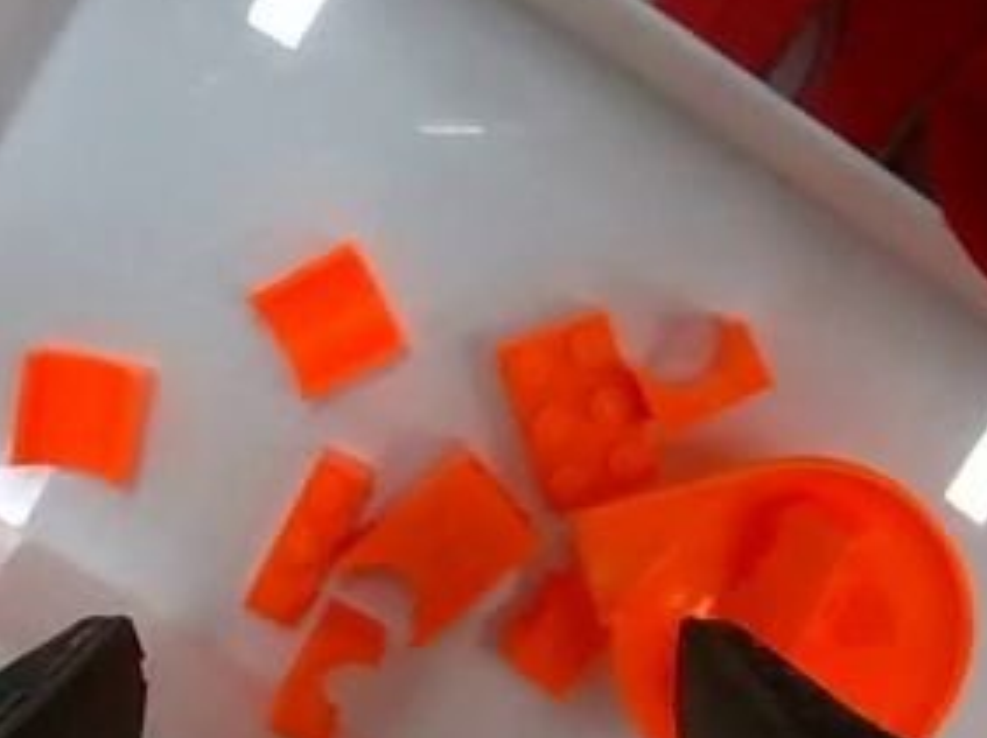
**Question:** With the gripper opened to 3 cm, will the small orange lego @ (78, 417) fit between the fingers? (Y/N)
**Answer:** Y

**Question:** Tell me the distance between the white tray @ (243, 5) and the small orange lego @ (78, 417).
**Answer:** about 5.9 cm

